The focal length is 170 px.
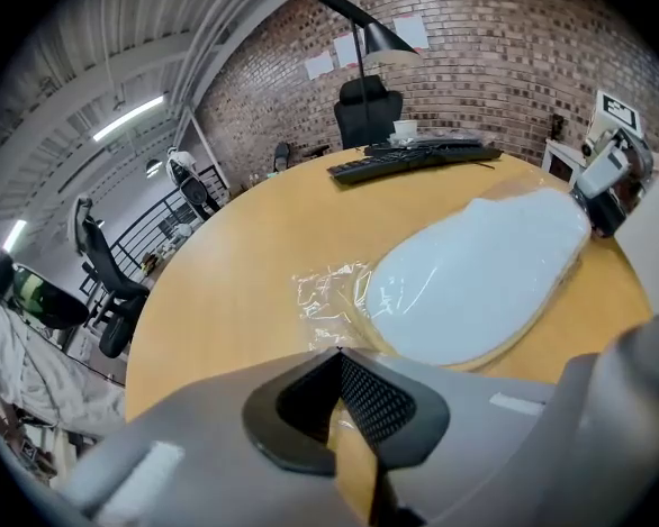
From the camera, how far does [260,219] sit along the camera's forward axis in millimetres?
334

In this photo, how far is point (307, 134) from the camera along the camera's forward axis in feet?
5.785

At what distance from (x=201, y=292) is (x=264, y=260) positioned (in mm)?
115

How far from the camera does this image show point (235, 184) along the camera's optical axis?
11.988 feet

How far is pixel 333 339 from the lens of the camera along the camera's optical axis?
12.3 cm

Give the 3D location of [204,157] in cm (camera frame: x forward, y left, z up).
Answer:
(316.6, 299.9, 252.3)

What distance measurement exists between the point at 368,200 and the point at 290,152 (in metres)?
2.431

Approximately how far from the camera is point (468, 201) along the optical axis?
0.192 meters

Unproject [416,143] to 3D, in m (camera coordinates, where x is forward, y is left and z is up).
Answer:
(0.306, -0.191, 0.271)

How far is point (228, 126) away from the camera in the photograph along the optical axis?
2.324 metres

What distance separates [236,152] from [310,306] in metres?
3.838

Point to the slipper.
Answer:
(484, 280)

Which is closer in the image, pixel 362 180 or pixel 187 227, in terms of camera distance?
pixel 362 180

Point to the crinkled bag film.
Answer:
(327, 303)

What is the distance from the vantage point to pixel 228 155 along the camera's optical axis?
295.3cm

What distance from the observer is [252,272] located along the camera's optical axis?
8.41 inches

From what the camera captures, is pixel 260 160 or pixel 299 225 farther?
pixel 260 160

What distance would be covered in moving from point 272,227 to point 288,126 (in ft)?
7.579

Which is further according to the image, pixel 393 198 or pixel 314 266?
pixel 393 198
